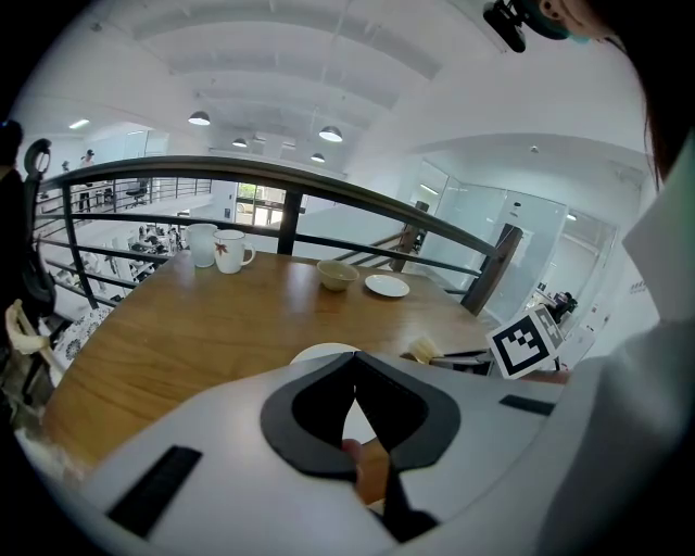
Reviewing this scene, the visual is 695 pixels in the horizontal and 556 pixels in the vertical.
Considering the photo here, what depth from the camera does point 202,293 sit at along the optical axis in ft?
0.88

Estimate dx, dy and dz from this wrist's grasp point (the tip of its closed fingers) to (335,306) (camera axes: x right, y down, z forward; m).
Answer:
(-0.044, 0.017, 0.264)

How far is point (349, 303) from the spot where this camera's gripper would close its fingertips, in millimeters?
291

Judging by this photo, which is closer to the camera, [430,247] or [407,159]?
[407,159]

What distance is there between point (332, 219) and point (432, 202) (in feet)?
10.05

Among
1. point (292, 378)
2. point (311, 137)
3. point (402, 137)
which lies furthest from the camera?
point (311, 137)

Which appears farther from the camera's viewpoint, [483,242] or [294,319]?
[483,242]

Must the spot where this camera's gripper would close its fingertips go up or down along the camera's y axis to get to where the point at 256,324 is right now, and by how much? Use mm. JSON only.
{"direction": "down", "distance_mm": 31}

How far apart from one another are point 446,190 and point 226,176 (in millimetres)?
4653

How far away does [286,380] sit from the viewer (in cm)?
6.9

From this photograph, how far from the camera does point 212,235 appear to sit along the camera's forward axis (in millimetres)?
314

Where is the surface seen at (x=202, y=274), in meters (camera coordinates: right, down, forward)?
(-0.355, -0.006, 0.317)

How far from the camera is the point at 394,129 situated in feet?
8.52

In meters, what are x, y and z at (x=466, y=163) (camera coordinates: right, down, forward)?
(2.582, -2.528, 2.783)

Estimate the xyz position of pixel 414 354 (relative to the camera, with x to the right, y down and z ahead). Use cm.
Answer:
(11.9, 14.6, 27.9)

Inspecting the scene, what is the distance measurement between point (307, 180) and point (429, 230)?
612mm

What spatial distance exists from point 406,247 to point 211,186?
211.82 inches

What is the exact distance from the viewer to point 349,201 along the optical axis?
22.62 inches

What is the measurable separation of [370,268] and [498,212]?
399.3 centimetres

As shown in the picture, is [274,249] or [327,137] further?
[327,137]

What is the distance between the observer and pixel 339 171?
4.60m

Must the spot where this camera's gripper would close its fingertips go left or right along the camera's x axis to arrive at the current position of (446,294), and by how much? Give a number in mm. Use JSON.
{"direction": "right", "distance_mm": 409}

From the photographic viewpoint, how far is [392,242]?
8.217ft

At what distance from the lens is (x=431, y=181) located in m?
3.40

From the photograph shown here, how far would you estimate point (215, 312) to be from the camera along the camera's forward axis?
0.25m

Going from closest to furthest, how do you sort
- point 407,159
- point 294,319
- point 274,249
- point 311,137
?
point 294,319 < point 274,249 < point 407,159 < point 311,137

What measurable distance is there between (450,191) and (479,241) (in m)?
3.74
